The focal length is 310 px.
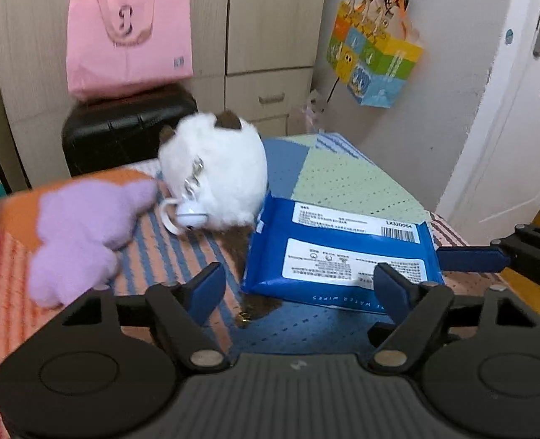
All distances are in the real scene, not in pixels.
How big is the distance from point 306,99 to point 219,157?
40.50 inches

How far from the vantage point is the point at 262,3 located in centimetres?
78.1

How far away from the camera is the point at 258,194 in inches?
8.05

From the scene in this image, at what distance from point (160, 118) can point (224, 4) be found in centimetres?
40.1

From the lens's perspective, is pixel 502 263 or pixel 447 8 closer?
pixel 502 263

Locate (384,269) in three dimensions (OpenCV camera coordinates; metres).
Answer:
(0.048, 0.022, 0.125)

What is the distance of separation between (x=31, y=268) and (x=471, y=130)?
75.2cm

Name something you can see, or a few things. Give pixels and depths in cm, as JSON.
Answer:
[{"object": "white plush ball", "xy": [216, 173], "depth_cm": 18.5}, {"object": "lilac plush", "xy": [79, 238], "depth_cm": 16.9}, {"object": "pack", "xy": [343, 255], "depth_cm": 18.9}]

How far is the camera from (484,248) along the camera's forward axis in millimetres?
170

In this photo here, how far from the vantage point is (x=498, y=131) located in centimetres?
59.9

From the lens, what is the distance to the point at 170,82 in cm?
70.6

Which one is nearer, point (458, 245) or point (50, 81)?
point (458, 245)

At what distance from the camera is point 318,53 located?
1.00 meters

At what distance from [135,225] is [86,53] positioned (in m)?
0.60

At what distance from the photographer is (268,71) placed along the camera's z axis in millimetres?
965

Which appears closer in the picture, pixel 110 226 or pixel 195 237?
pixel 110 226

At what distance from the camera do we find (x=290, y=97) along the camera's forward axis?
1.08 metres

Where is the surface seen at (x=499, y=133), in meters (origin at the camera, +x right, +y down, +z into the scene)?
(0.565, -0.205, 0.602)
